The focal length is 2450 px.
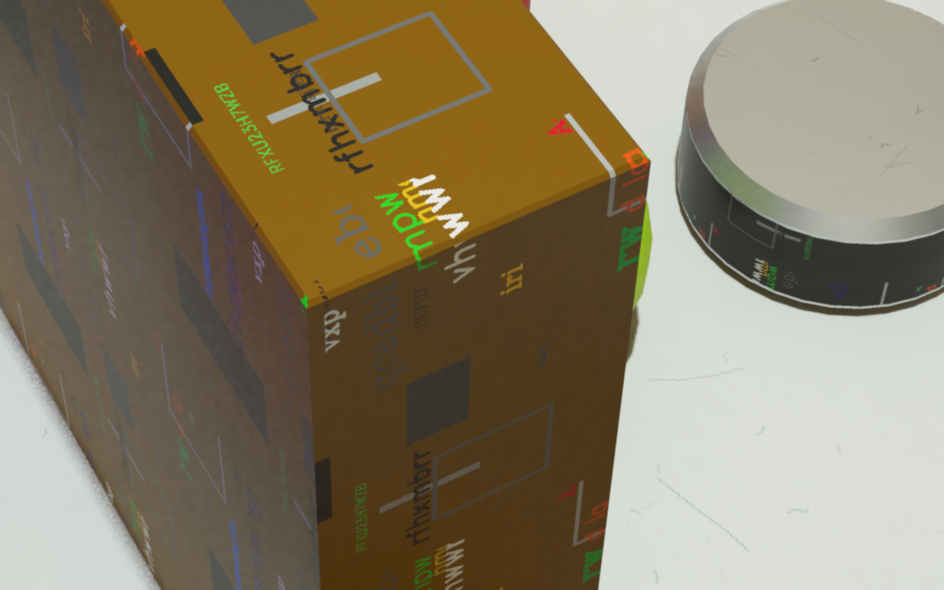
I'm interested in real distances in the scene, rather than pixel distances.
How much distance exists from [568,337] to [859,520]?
0.201 m

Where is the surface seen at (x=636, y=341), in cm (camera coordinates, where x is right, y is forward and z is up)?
(4.1, 61.9, -1.2)

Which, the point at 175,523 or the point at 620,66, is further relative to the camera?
the point at 620,66

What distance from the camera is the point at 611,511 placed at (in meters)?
0.588

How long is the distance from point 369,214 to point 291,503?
0.226ft

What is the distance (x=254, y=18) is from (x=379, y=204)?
1.75 inches

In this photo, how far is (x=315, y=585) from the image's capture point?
0.429 meters

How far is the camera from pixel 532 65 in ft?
1.291

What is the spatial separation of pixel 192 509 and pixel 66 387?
9.1 centimetres

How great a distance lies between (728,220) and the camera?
24.33 inches

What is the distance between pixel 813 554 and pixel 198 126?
0.250 m

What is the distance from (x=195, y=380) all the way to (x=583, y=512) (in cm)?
7.6

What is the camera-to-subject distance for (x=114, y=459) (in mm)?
559

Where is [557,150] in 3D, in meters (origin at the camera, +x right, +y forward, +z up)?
(0.013, 0.383, 0.023)

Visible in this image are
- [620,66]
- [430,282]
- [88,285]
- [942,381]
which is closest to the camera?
[430,282]

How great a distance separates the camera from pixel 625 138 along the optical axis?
1.261 feet

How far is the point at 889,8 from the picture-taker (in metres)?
0.645

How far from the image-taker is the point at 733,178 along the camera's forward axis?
0.610 meters

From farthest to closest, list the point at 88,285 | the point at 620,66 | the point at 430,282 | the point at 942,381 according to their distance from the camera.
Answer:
the point at 620,66 > the point at 942,381 > the point at 88,285 > the point at 430,282

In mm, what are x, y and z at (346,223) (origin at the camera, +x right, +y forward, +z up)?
(-19, 373, 11)

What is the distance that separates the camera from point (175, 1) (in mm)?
401

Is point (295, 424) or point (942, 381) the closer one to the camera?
point (295, 424)

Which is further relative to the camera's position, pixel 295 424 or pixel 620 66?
pixel 620 66
